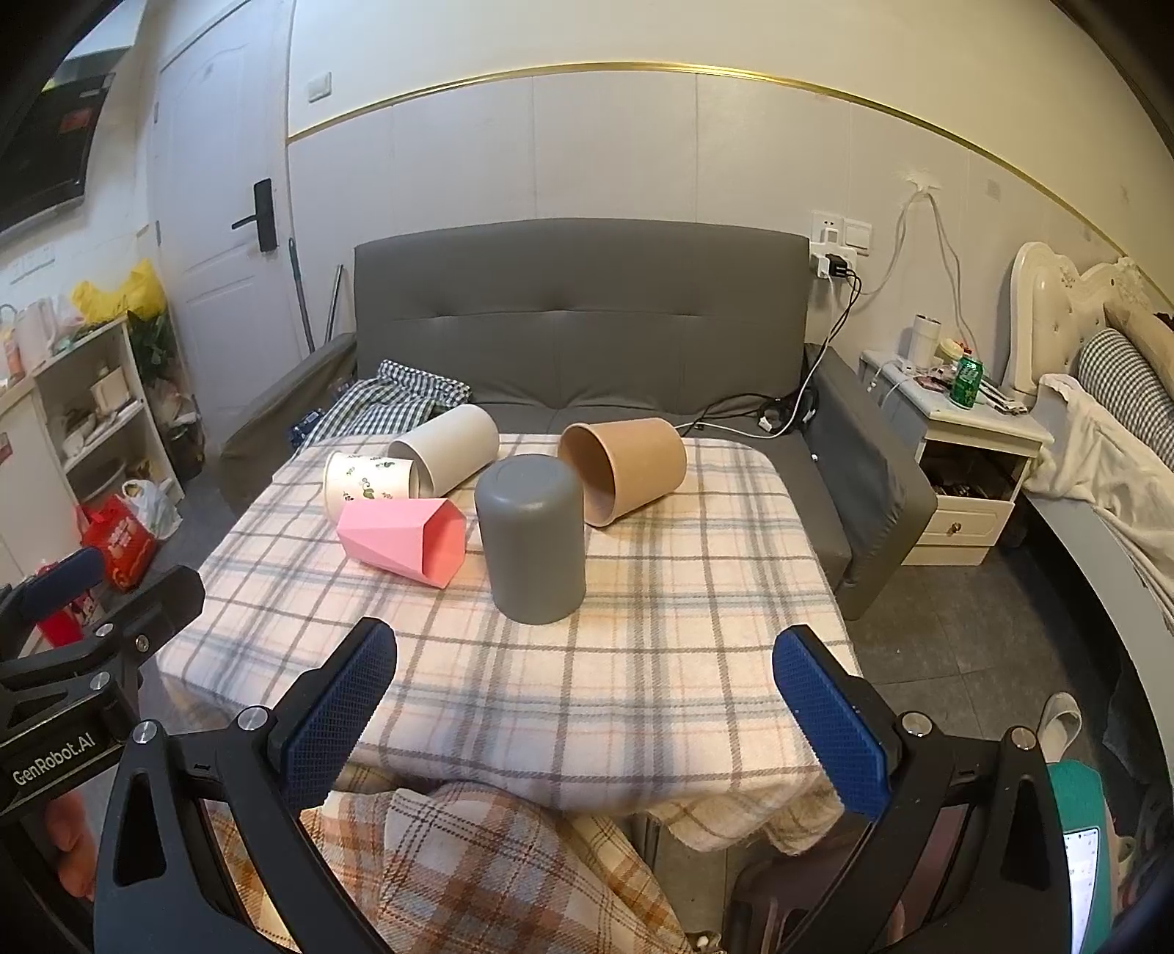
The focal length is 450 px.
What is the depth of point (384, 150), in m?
0.873
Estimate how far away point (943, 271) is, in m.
0.842
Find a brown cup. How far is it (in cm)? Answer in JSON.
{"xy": [623, 470], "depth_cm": 35.1}
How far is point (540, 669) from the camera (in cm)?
27.6
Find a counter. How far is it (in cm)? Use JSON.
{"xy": [660, 676], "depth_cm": 27.0}
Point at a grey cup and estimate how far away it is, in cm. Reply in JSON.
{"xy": [530, 538], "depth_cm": 26.7}
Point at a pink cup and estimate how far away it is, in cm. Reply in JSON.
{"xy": [404, 540], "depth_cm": 30.4}
